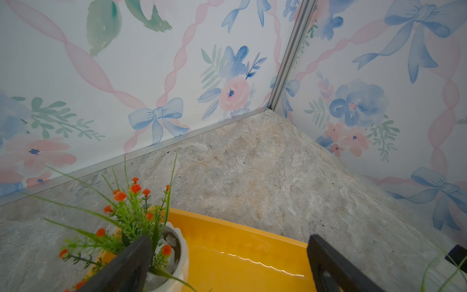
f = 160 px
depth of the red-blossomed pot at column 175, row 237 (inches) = 9.1
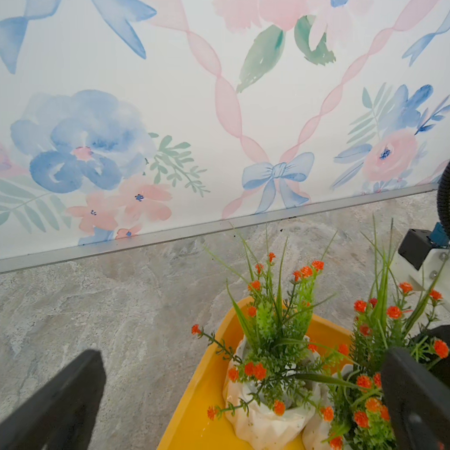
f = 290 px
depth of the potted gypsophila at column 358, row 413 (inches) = 7.9
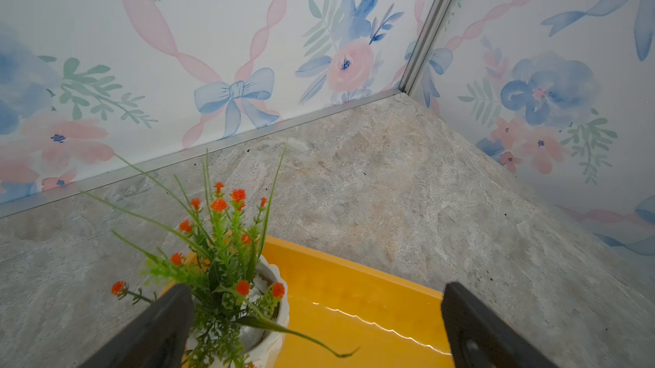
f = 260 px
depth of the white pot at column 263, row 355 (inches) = 8.0
